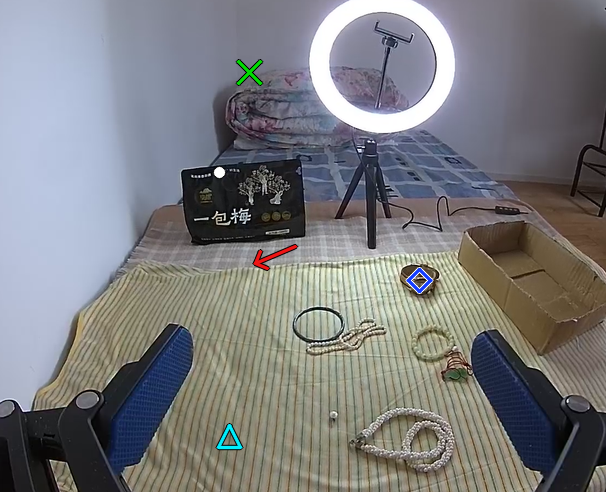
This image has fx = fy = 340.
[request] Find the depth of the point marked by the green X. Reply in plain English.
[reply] The z-distance from the camera to the point marked by the green X is 160.8 centimetres.
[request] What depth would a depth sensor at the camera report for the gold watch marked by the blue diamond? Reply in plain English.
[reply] The distance from the camera to the gold watch marked by the blue diamond is 49.2 centimetres.
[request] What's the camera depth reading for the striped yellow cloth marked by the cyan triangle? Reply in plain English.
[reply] The distance between the camera and the striped yellow cloth marked by the cyan triangle comes out to 30.6 centimetres.
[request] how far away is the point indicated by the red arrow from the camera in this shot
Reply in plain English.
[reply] The camera is separated from the point indicated by the red arrow by 58.5 centimetres.
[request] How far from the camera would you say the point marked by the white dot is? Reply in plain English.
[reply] By my estimate, the point marked by the white dot is 61.5 centimetres from the camera.
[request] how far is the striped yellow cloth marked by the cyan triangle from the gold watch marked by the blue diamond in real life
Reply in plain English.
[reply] A straight line from the gold watch marked by the blue diamond to the striped yellow cloth marked by the cyan triangle would be 34.8 centimetres long.
